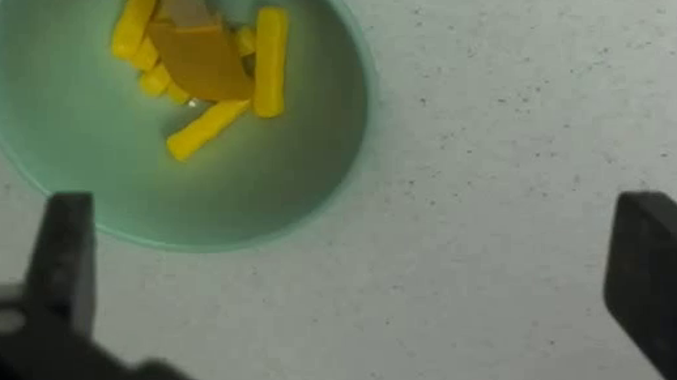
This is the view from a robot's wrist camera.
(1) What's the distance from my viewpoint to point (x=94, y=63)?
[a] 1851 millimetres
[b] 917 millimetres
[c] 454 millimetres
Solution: c
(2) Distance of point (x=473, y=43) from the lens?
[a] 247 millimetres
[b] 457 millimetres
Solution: b
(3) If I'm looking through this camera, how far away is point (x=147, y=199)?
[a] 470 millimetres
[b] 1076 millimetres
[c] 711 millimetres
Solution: a
